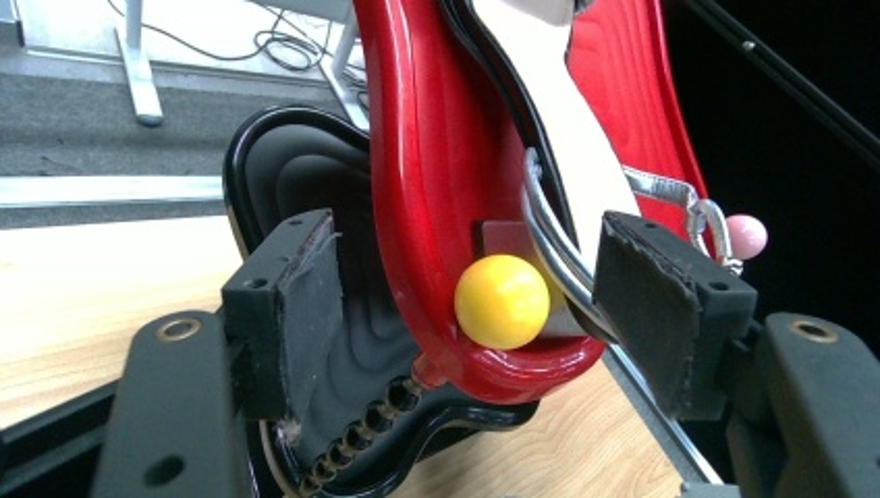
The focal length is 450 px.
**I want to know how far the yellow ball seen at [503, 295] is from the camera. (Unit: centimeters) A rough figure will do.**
14

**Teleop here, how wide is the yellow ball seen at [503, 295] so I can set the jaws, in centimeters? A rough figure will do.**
3

